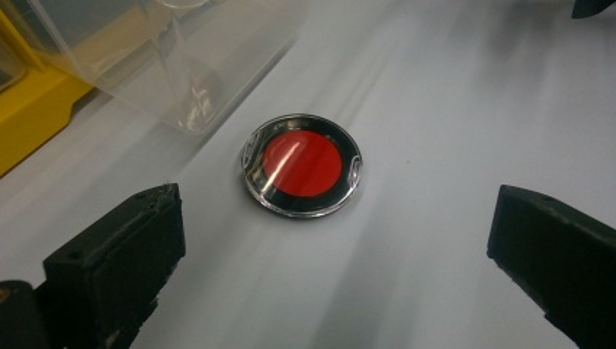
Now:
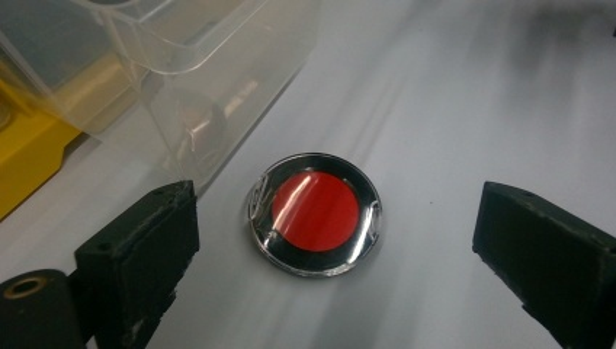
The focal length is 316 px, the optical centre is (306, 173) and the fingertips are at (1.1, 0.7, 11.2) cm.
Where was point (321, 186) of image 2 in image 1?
[307, 143]
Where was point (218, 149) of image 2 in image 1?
[216, 107]
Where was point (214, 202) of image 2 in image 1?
[211, 153]
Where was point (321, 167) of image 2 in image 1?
[309, 127]
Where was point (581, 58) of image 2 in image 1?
[553, 44]
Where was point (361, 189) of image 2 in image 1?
[344, 146]
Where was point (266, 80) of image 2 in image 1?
[260, 51]
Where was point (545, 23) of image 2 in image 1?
[522, 13]
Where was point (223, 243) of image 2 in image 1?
[218, 190]
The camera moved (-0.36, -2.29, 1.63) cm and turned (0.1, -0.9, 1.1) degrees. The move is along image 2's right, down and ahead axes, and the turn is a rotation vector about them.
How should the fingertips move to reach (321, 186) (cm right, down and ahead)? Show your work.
Same point in image 1: (307, 143)
Lens distortion: small
Without the rotation = (307, 143) rotated by (-0.1, 0.9, -1.1) degrees = (311, 143)
Parallax in y = 143 - 186 = -43 px
Pixels from centre = 143 - 173 = -30 px
Depth = (focal length · move down - pixels from centre · move ahead) / parallax = (316 · (-2.29) - (-30) · 1.63) / (-43) = (-723.64 - (-48.9)) / (-43) = -674.74 / (-43) = 15.7 cm
Right of the camera = (x - centre x) · depth / focal length = (321 - 306) · 15.7 / 316 = 0.7 cm
Down from the camera = (y - centre y) · depth / focal length = (186 - 173) · 15.7 / 316 = 0.6 cm
From the fingertips = (right, down, depth) - fingertips = (0.7, 0.6, 15.7) - (1.1, 0.7, 11.2) = (-0.4, -0.1, 4.5) cm
Would closing now pinch that exact spot? no
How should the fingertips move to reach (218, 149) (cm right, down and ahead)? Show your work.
Same point in image 1: (216, 107)
Lens distortion: small
Without the rotation = (216, 107) rotated by (-0.1, 0.9, -1.1) degrees = (220, 110)
Parallax in y = 110 - 149 = -39 px
Pixels from centre = 110 - 173 = -63 px
Depth = (focal length · move down - pixels from centre · move ahead) / parallax = (316 · (-2.29) - (-63) · 1.63) / (-39) = (-723.64 - (-102.69)) / (-39) = -620.95 / (-39) = 15.9 cm
Right of the camera = (x - centre x) · depth / focal length = (218 - 306) · 15.9 / 316 = -4.4 cm
Down from the camera = (y - centre y) · depth / focal length = (149 - 173) · 15.9 / 316 = -1.2 cm
From the fingertips = (right, down, depth) - fingertips = (-4.4, -1.2, 15.9) - (1.1, 0.7, 11.2) = (-5.5, -1.9, 4.7) cm
Would closing now pinch that exact spot? no
